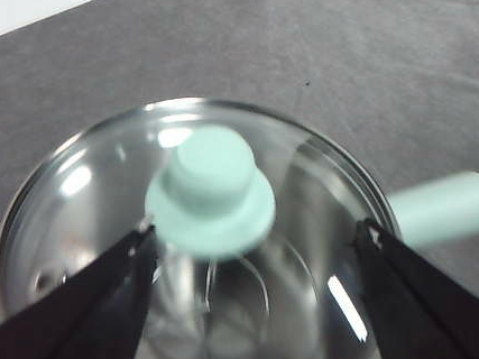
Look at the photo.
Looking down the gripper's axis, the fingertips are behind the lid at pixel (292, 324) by 5 centimetres.
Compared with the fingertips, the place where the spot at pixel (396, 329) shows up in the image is lower.
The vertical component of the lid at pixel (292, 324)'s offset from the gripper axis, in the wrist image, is 8 centimetres down.
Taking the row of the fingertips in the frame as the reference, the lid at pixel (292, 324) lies below it.
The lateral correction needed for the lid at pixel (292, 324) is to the right.
